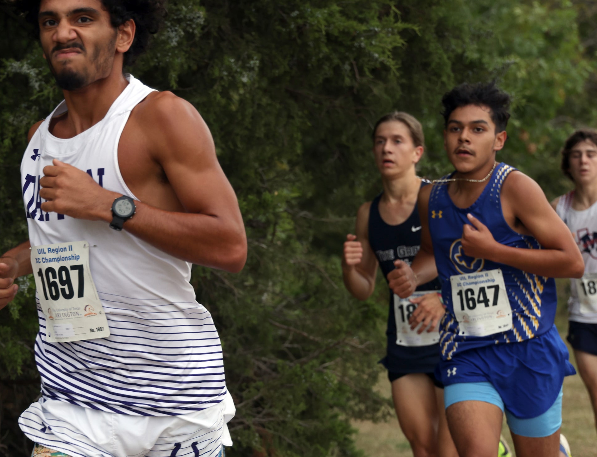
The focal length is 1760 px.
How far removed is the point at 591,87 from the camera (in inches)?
1749

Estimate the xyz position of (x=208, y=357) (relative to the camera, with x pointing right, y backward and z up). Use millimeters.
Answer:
(-270, -5334, -390)

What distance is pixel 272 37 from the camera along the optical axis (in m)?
9.57

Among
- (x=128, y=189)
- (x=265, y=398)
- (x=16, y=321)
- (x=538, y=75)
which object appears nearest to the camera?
(x=128, y=189)

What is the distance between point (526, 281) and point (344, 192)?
4.94m

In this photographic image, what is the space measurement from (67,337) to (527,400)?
133 inches

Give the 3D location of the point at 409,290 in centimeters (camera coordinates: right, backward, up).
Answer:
(57, -903, -32)

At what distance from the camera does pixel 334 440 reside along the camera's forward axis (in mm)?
12229

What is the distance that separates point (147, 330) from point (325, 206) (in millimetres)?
8504

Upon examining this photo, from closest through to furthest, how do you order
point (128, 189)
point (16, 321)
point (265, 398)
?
point (128, 189), point (16, 321), point (265, 398)

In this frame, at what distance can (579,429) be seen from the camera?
17313 mm

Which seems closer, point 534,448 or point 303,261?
point 534,448

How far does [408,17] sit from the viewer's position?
11.2m

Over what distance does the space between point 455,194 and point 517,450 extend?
4.20 feet

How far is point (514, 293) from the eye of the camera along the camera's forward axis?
26.9ft

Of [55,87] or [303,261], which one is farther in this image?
[303,261]

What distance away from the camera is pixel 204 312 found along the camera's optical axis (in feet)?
17.7

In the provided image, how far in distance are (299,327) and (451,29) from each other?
2.41 metres

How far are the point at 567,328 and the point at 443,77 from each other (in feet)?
75.7

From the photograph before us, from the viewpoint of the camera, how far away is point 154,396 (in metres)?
5.15

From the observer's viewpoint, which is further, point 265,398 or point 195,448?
point 265,398

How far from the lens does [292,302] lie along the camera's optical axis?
507 inches

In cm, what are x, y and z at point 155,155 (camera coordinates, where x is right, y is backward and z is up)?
(-41, -508, 21)
